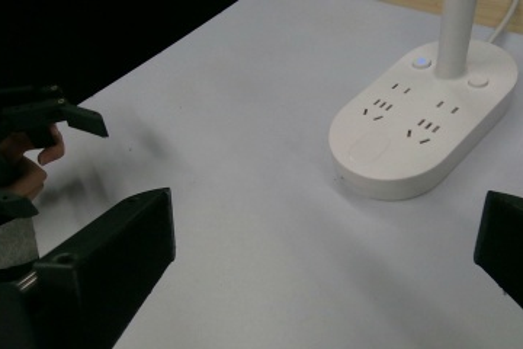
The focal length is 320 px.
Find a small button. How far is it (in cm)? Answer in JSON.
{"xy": [422, 63], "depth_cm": 28.0}
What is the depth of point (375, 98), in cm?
27.5
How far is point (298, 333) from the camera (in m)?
0.210
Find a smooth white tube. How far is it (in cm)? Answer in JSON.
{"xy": [458, 55], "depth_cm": 24.6}
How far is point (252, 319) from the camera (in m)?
0.225
